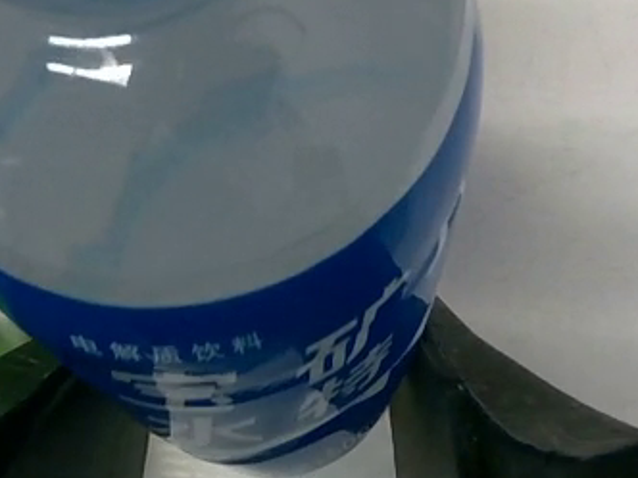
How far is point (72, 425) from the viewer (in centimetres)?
9.0

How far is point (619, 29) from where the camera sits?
25.5cm

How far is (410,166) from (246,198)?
1.6cm

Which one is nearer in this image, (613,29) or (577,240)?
(577,240)

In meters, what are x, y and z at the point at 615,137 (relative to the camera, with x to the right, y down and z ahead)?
(0.096, -0.033, 0.244)

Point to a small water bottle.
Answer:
(189, 160)

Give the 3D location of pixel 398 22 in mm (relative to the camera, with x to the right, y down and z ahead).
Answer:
(7, -20, 67)

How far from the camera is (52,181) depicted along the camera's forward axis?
6.4 cm

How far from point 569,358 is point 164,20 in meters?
0.193

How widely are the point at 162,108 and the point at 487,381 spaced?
5.2 cm

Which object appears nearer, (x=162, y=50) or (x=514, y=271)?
(x=162, y=50)

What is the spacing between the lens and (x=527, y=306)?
229 mm

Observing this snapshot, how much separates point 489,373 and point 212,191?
0.154ft

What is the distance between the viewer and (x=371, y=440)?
0.219 meters

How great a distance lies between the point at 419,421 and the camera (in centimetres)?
10.5

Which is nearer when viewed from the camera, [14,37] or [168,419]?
[14,37]

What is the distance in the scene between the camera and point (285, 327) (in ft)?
0.239

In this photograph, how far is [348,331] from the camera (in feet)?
0.263
